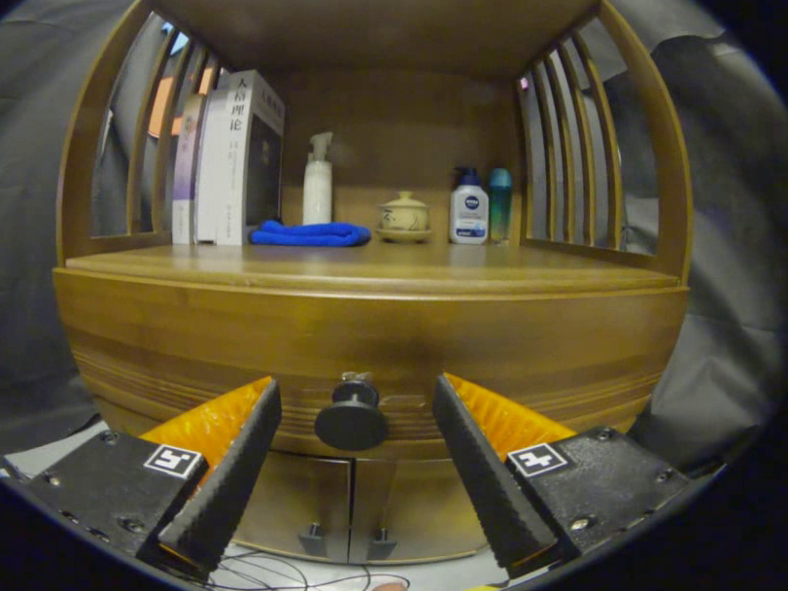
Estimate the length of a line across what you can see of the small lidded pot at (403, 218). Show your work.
Real size ≈ 6.7 cm
Edge pixels: (380, 216), (428, 216)
Size in the image = 428 - 380 = 48 px
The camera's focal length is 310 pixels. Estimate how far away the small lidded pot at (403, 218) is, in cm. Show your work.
Depth = focal length × real size / size in the image = 310 × 6.7 / 48 = 43.3 cm
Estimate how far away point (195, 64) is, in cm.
33.8
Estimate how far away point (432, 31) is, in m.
0.327
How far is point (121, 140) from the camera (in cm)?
85.8
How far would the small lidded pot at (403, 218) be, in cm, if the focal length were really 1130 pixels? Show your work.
Depth = focal length × real size / size in the image = 1130 × 6.7 / 48 = 157.7 cm
